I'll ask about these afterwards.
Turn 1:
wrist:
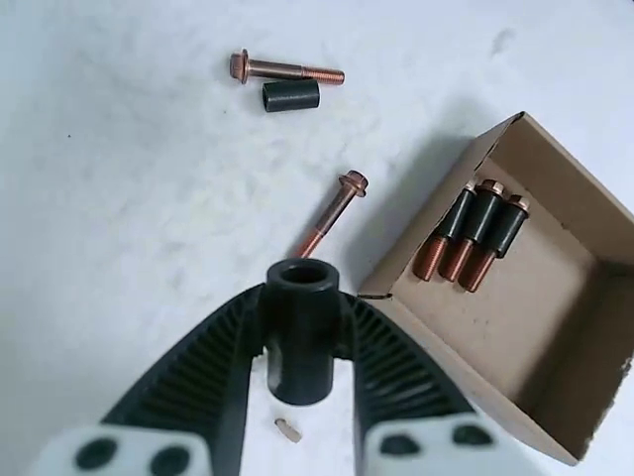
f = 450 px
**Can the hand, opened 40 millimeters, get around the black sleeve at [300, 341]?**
Yes.

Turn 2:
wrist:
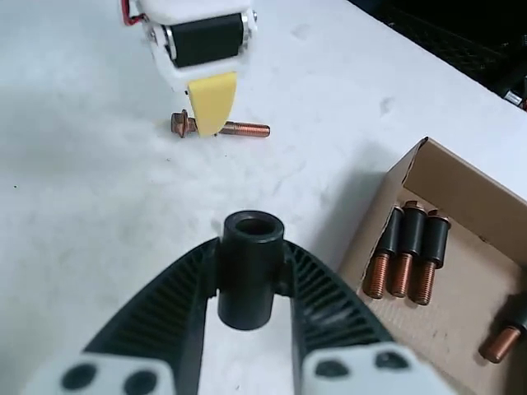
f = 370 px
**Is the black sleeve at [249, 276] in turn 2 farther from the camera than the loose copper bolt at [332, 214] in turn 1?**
No.

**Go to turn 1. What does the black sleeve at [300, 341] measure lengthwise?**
~41 millimeters.

